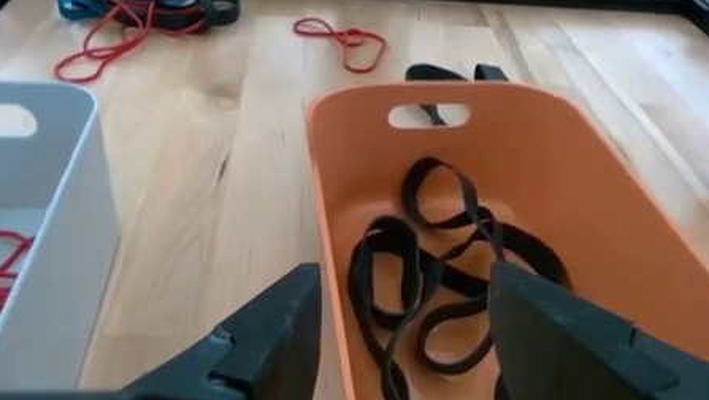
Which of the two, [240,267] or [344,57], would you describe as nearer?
[240,267]

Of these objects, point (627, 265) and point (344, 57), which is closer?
point (627, 265)

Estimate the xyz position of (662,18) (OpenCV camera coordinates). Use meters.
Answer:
(0.340, -0.200, 0.571)

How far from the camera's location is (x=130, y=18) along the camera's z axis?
45.1 centimetres

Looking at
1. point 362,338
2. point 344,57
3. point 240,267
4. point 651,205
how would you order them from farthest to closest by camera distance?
1. point 344,57
2. point 240,267
3. point 362,338
4. point 651,205

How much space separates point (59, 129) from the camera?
0.851 feet

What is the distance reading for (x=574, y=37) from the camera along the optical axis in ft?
1.699

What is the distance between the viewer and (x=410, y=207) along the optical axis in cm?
30.8

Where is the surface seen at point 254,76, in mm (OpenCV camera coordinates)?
(-81, -99, 416)

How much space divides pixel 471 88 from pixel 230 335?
241 millimetres

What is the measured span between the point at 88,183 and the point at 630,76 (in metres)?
0.453

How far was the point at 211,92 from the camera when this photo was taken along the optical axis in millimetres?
396

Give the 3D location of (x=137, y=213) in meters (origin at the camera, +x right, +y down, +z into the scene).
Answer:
(-0.127, 0.008, 0.299)

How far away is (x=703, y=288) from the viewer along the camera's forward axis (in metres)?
0.197

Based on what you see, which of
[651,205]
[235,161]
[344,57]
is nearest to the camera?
[651,205]

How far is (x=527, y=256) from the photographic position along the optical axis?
28.6cm

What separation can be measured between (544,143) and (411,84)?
8.2cm

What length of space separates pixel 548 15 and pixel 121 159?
1.486ft

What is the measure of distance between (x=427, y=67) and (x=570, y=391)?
0.386 m

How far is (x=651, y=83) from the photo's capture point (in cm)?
46.2

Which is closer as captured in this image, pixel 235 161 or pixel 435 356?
pixel 435 356

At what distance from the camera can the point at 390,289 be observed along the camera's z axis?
0.882ft

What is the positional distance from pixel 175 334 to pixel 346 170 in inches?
4.93
